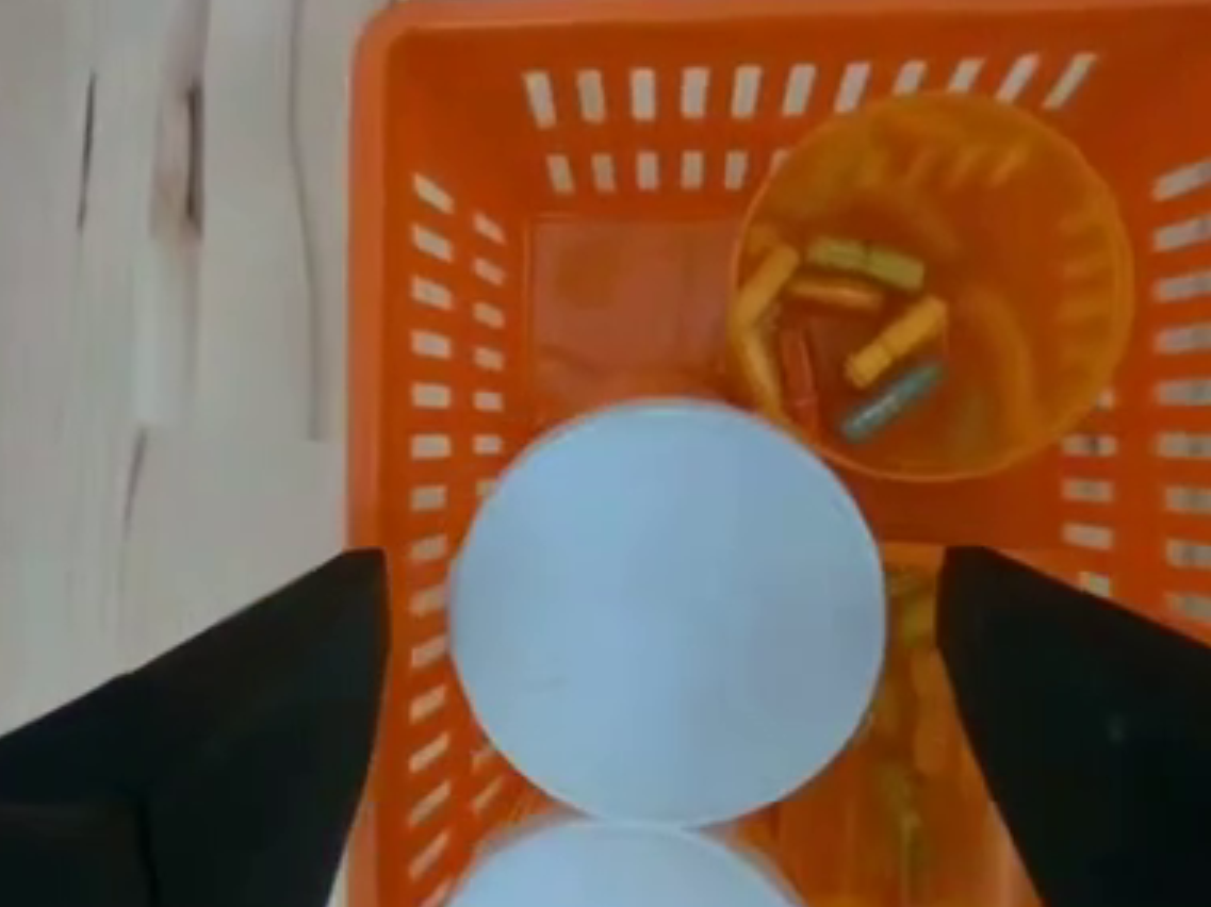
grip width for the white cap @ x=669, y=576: 4.4 cm
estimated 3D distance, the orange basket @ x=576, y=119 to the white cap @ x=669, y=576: 6.9 cm
